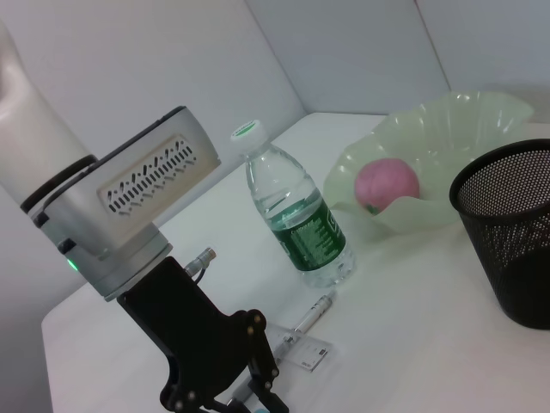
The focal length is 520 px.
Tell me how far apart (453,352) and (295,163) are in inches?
8.32

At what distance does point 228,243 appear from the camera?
28.70 inches

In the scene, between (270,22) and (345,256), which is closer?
(345,256)

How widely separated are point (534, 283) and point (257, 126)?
0.823 feet

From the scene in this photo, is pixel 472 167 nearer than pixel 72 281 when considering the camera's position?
Yes

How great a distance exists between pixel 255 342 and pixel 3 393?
0.692m

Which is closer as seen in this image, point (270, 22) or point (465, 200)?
point (465, 200)

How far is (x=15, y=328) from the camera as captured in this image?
85.5 centimetres

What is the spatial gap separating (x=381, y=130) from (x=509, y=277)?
1.067 feet

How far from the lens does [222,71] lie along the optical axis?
937mm

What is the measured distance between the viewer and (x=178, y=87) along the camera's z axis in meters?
0.906

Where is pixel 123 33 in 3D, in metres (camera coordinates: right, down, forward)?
(-0.255, -0.281, 0.849)

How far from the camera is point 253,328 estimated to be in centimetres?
37.7

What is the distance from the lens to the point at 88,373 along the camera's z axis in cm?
62.9

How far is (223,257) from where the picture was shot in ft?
2.293

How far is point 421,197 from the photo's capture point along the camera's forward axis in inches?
22.57

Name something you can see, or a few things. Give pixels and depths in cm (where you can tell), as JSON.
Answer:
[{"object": "clear ruler", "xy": [305, 353]}, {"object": "bottle", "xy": [296, 215], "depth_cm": 48.4}, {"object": "green fruit plate", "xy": [464, 120], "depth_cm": 59.2}, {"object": "black mesh pen holder", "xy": [507, 249]}, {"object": "peach", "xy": [387, 185], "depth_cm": 53.0}]

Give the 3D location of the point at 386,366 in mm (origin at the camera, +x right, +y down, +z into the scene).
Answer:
(82, 122, 405)
